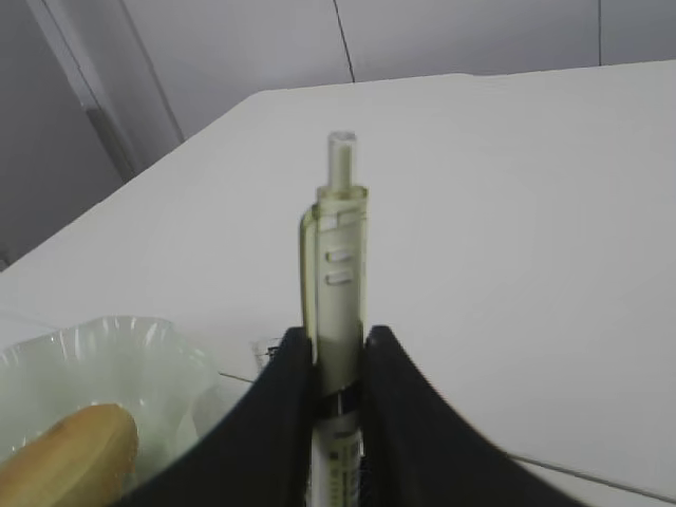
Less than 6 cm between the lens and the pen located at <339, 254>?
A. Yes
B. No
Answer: B. No
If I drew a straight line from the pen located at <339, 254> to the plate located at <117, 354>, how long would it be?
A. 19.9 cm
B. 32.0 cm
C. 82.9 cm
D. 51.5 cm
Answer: B. 32.0 cm
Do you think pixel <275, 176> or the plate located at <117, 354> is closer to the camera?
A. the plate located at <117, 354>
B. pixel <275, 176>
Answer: A. the plate located at <117, 354>
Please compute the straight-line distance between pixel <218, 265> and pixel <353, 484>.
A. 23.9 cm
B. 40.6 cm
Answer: B. 40.6 cm
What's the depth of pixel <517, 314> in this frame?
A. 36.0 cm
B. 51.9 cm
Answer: A. 36.0 cm
